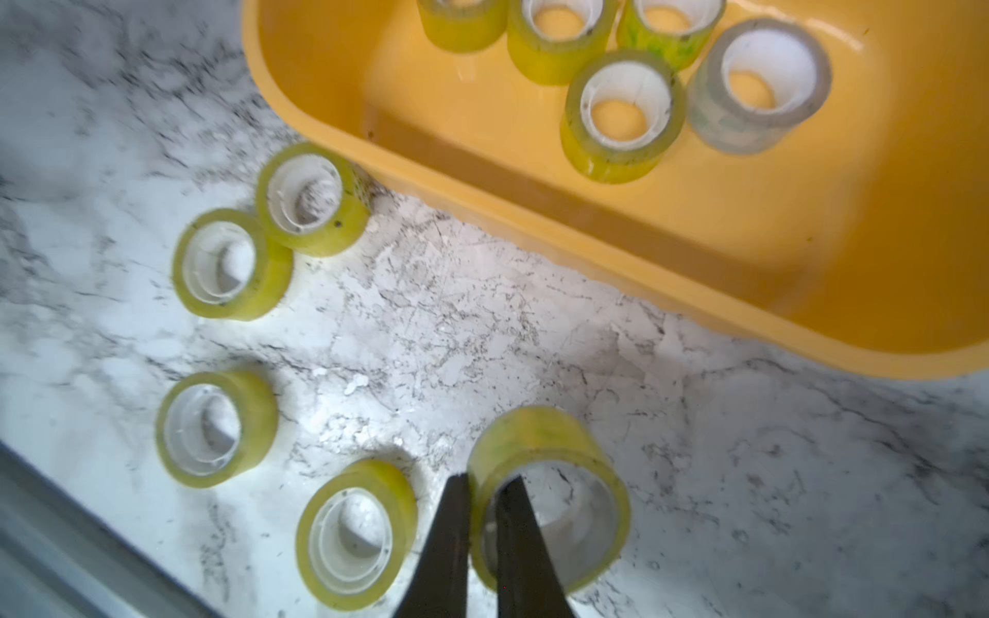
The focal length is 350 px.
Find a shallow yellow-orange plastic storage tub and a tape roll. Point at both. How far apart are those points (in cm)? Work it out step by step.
Shallow yellow-orange plastic storage tub: pixel (819, 245), depth ≈ 14.7 cm
Tape roll: pixel (355, 535), depth ≈ 15.5 cm
Offset across the image ≈ 23.3 cm
Depth offset = 15.5 - 14.7 = 0.8 cm
Straight-line distance = √(offset across the image² + depth offset²) = √(23.3² + 0.8²) = 23.3 cm
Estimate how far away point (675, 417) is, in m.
0.148
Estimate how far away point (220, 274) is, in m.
0.177
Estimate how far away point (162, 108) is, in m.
0.194
